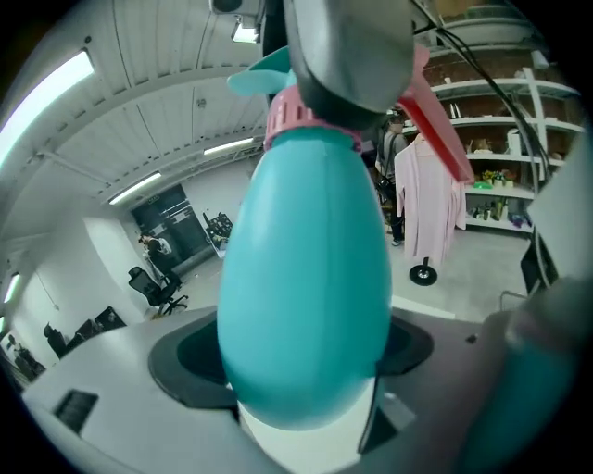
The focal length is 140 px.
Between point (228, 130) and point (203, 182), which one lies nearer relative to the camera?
point (228, 130)

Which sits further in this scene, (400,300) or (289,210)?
(400,300)

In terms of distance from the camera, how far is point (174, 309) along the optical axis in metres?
2.10

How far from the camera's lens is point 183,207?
3818 mm

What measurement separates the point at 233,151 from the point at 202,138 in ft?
4.18

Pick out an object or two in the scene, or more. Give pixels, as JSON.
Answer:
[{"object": "bottle", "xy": [306, 297]}, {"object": "pink garment", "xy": [427, 204]}, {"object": "red trigger", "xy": [436, 130]}]

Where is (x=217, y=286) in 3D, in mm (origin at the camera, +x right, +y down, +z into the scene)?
(-1563, 987, 2525)

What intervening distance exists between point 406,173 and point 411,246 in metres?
0.67

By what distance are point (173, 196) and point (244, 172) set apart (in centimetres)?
256.3

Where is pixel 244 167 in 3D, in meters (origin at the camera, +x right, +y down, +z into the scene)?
(-1.872, -2.605, 4.672)

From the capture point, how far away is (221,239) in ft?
6.10

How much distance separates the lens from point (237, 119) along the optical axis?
8.041 feet

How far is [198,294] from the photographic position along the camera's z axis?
243.1cm

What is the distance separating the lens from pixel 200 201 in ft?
13.15

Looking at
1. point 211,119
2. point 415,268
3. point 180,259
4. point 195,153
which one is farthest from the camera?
point 180,259

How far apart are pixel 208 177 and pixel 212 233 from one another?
3406 millimetres

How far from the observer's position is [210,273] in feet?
10.45

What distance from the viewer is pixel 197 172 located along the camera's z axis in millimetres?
3655
